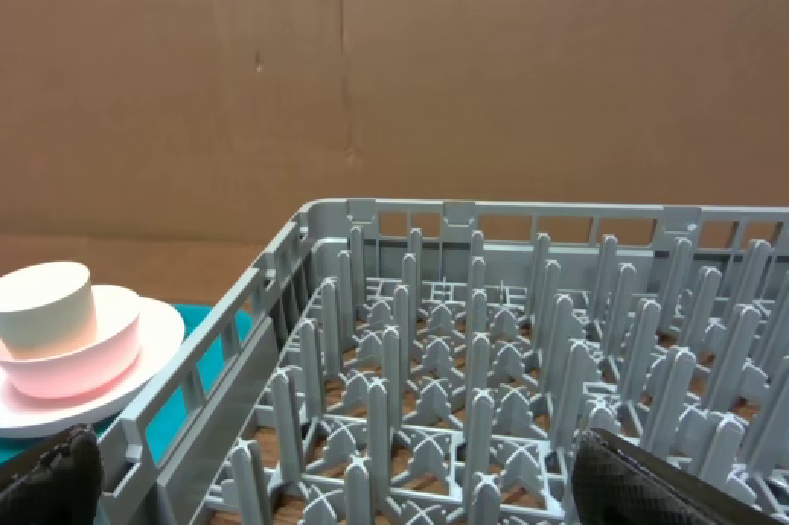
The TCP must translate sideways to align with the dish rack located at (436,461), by 56 millimeters to the right.
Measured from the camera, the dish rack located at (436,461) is 277 millimeters away.
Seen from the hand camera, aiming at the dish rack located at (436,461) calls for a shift down.
